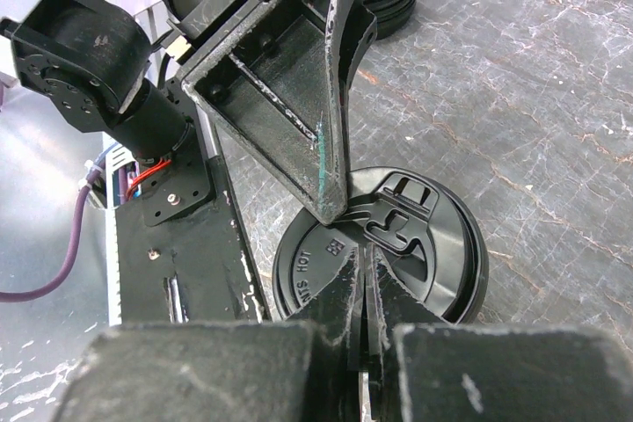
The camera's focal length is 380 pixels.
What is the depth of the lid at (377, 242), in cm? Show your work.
Actual size ≈ 8.9 cm
Opposite edges: (281, 240), (483, 246)
Size in the image = sqrt((483 - 281)^2 + (246 - 240)^2) = 202 px
Distance from the camera = focal length * actual size / size in the image = 380 * 8.9 / 202 = 16.7 cm
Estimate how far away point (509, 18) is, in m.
0.36
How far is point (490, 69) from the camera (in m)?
0.34
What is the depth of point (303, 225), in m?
0.18
